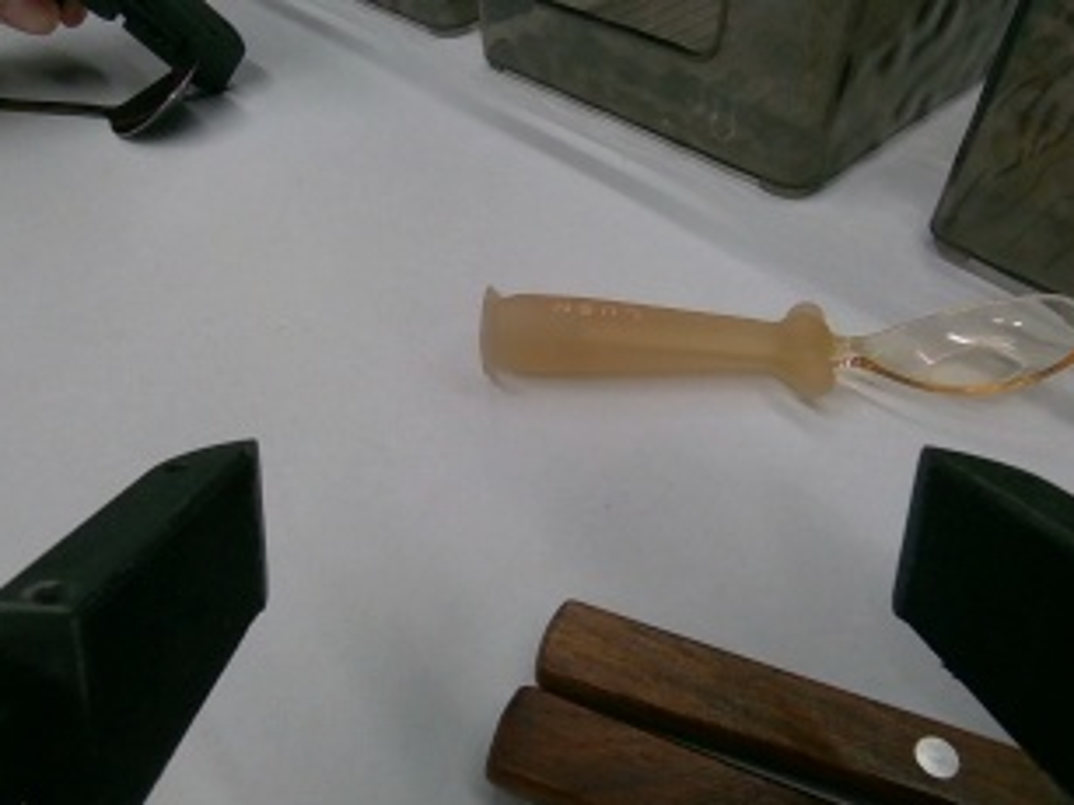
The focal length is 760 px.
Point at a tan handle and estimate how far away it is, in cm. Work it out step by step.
Location: (550, 337)
Opposite edges: (481, 333), (830, 352)
Size in the image = √((830 − 481)² + (352 − 333)²) = 350 px
True size ≈ 7.8 cm
Distance = focal length × true size / size in the image = 760 × 7.8 / 350 = 16.9 cm
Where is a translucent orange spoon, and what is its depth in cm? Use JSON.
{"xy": [984, 348], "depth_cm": 17.2}
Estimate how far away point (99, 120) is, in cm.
30.3
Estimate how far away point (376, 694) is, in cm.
13.5
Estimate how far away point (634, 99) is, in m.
0.245
